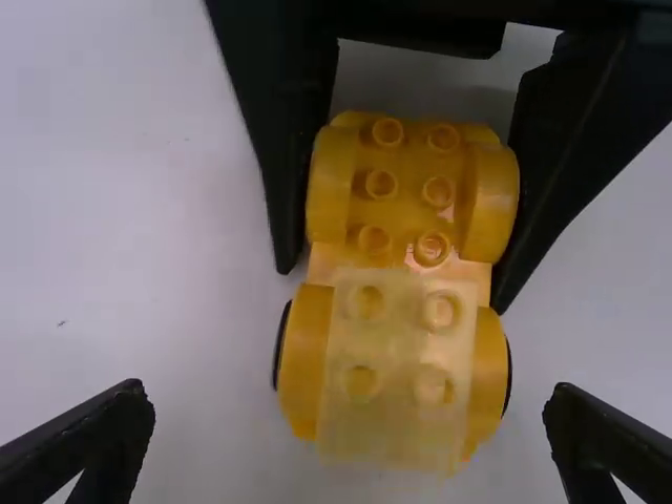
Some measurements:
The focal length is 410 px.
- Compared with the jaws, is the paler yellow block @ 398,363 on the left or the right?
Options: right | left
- right
